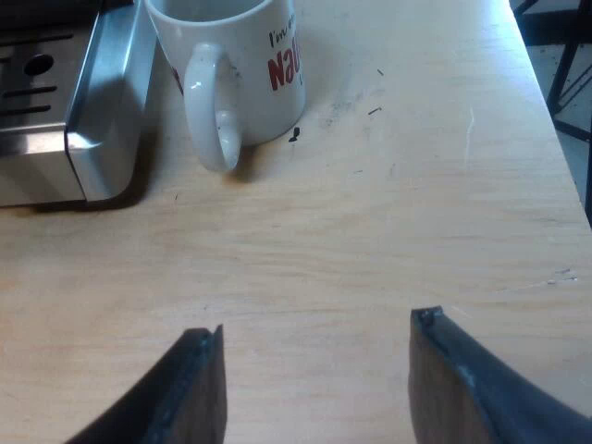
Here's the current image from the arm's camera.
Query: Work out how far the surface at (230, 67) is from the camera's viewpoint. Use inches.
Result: approx. 12.4in
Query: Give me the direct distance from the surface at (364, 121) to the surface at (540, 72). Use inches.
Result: approx. 48.9in
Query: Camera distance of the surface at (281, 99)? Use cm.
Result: approx. 35.2cm
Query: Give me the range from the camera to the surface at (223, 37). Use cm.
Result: approx. 30.0cm
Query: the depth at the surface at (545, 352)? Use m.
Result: approx. 0.280m
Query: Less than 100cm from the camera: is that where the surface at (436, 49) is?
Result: yes
